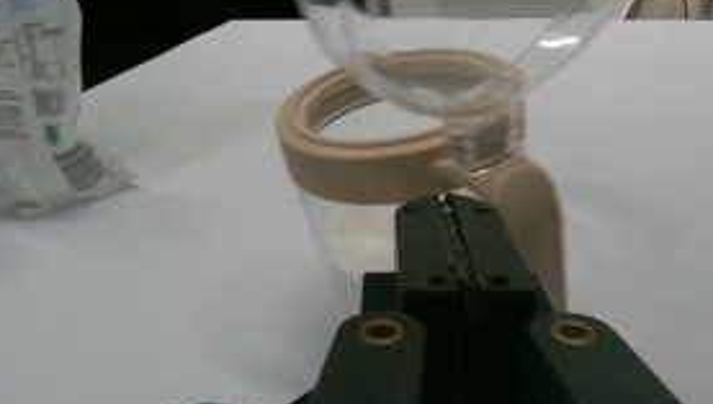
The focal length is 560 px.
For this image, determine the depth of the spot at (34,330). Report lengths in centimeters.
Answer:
It's about 27.2 cm away.
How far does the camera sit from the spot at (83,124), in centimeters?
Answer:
That's 48.5 cm.
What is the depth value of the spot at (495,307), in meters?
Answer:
The spot at (495,307) sits about 0.079 m away.
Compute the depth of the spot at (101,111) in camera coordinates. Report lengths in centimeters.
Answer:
About 50.5 cm from the camera.
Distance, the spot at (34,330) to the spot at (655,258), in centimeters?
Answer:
About 28.2 cm, straight-line.
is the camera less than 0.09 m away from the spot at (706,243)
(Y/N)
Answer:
N.
